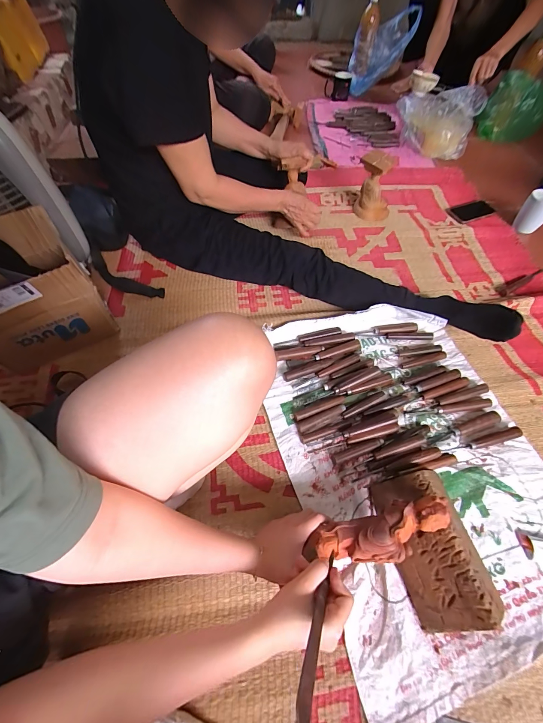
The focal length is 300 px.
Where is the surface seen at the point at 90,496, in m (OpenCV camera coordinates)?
(-0.147, 0.110, 0.243)

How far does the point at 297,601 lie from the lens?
335 mm

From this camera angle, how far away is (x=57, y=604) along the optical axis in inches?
17.33

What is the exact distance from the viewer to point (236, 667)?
0.301 m

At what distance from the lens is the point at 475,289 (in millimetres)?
825

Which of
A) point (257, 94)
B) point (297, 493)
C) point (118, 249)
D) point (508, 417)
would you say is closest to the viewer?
point (297, 493)

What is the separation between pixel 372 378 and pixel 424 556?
1.044 feet

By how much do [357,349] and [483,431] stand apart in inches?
11.76

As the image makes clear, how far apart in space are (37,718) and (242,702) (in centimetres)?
30.1

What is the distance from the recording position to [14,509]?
7.64 inches

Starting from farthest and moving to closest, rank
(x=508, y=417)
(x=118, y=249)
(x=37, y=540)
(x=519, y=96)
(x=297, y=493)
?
(x=519, y=96), (x=118, y=249), (x=508, y=417), (x=297, y=493), (x=37, y=540)

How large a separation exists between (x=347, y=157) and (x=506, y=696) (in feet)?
5.112

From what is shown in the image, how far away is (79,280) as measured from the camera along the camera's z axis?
1.812 feet

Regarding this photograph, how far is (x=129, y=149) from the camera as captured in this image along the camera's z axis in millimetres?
598

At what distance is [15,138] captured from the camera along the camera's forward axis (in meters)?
0.532

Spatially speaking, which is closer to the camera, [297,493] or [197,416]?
[197,416]

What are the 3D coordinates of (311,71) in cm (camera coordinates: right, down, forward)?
(22.7, -164.2, 168.7)

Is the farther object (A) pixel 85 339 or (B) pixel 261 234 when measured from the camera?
(B) pixel 261 234

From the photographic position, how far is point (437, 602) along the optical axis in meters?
0.434

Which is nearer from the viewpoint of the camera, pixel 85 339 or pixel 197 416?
pixel 197 416

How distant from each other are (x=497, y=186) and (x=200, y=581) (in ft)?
5.922

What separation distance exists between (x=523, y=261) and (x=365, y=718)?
111.4 cm

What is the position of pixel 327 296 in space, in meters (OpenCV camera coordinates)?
(0.142, -0.166, 0.757)
